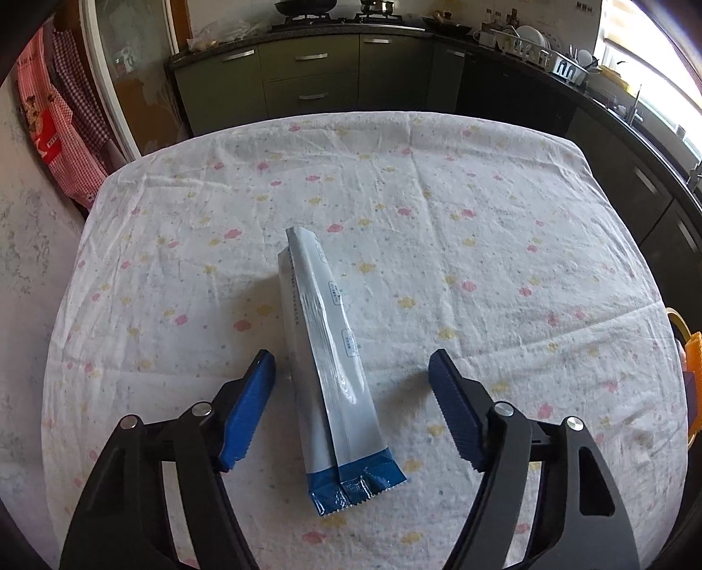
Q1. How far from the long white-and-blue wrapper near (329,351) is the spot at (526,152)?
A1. 29.9cm

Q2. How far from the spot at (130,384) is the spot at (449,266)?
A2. 20.3cm

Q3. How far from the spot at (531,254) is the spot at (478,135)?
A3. 14.6cm

